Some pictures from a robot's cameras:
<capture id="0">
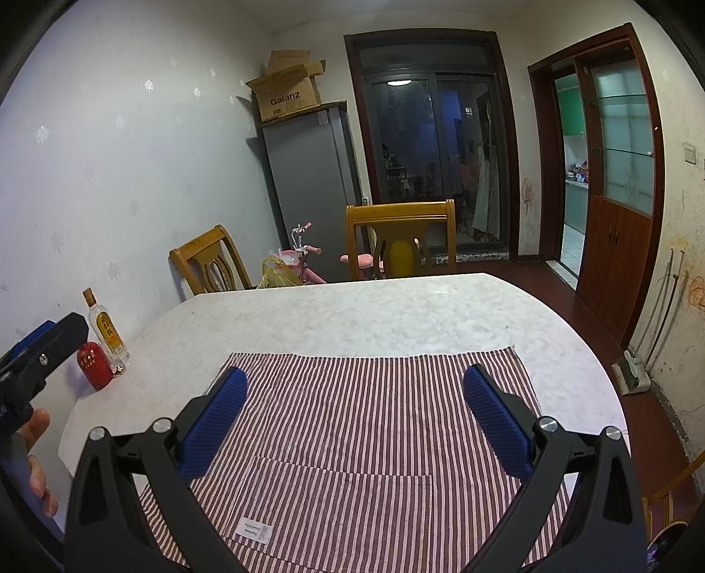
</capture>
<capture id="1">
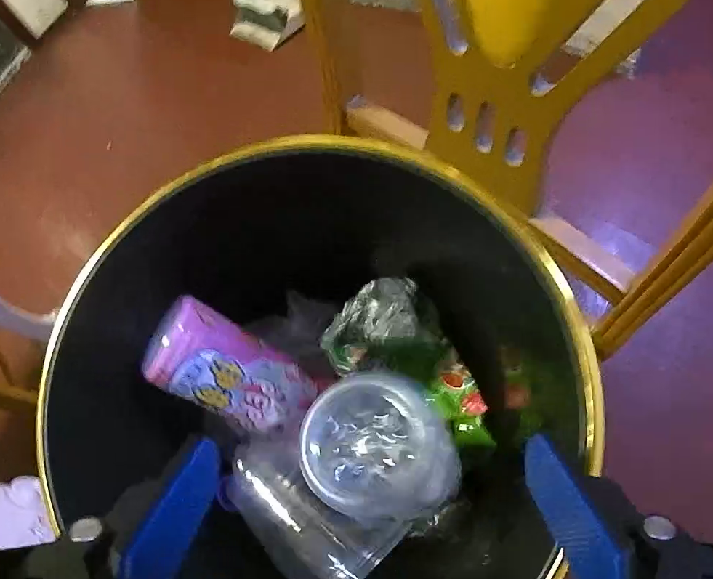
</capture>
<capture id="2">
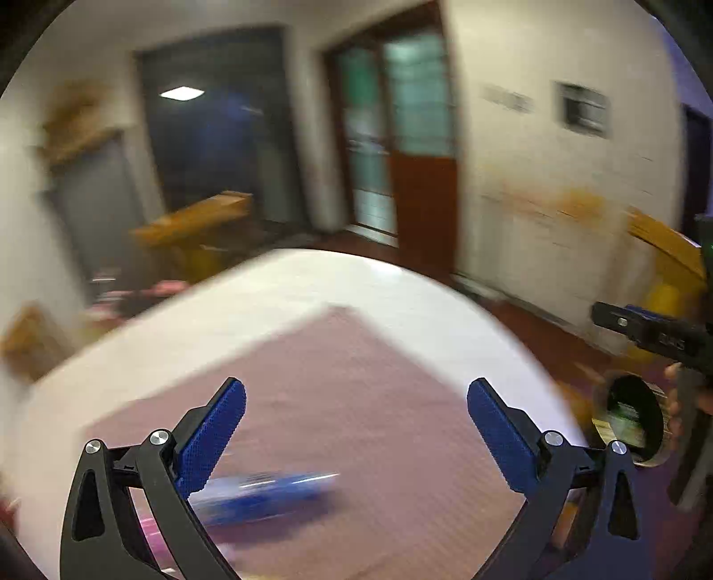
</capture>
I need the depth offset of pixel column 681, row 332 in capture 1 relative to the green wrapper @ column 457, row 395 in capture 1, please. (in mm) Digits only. 443
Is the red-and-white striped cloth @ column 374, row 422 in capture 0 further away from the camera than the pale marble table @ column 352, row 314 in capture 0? No
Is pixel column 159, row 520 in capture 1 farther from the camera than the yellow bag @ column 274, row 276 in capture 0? No
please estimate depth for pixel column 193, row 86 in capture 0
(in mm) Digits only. 930
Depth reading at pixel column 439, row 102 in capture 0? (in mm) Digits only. 2045
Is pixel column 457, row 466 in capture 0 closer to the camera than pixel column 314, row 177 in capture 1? No
